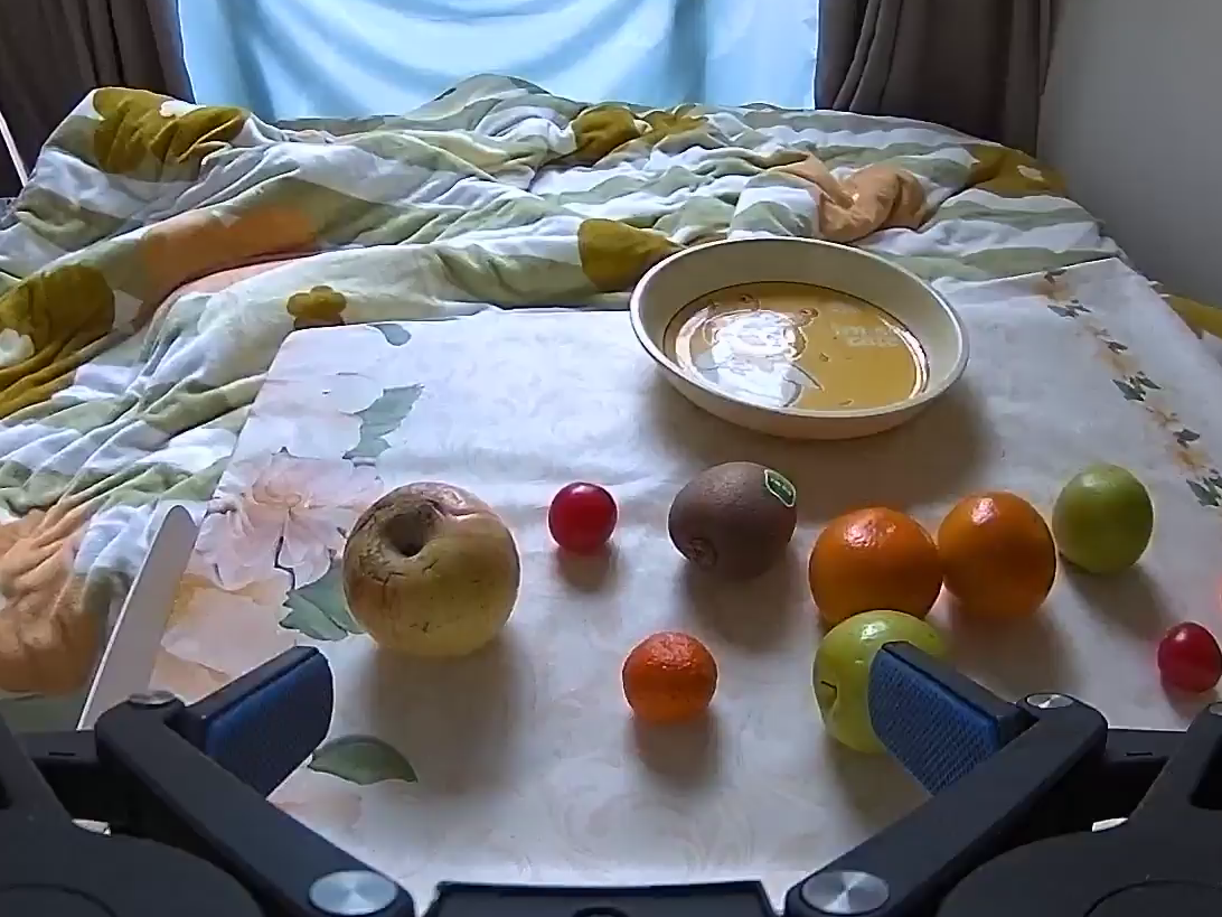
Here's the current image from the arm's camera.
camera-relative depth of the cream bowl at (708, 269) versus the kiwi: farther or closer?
Farther

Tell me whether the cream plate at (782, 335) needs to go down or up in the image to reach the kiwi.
Down

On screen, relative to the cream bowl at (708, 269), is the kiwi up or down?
Down

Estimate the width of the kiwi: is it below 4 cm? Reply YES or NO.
NO

